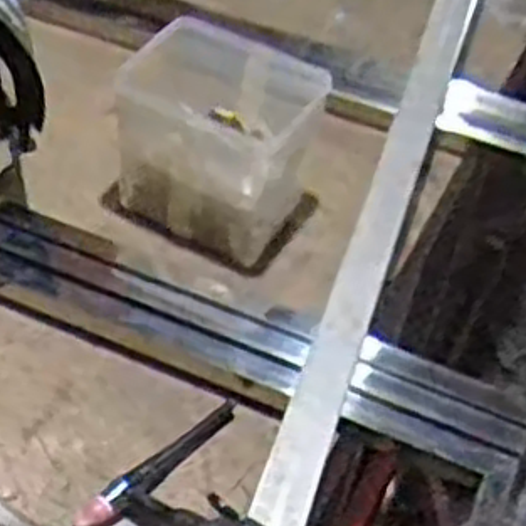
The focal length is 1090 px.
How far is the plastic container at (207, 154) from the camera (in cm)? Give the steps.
Edges: (114, 98), (301, 178)
Physical size ≈ 18.2 cm
Apparent size = √((301 - 114)² + (178 - 98)²) = 203 px
Depth = focal length × physical size / apparent size = 1090 × 18.2 / 203 = 97.7 cm
